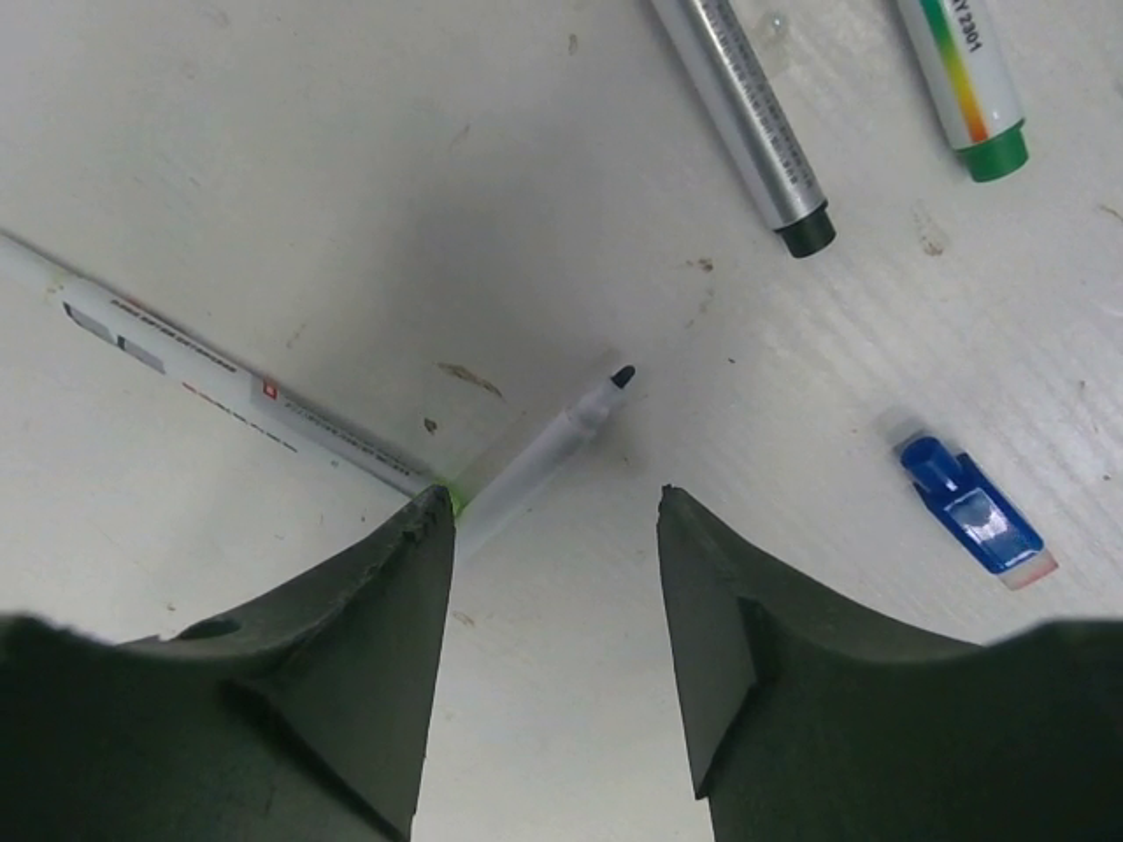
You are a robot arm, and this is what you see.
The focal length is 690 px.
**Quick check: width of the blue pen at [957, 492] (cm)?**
Approximately 1.3 centimetres.

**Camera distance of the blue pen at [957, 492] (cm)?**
Approximately 14.1 centimetres.

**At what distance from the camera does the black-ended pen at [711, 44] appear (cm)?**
Approximately 11.1 centimetres.

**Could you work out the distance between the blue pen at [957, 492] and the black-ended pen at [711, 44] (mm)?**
Approximately 100 millimetres.

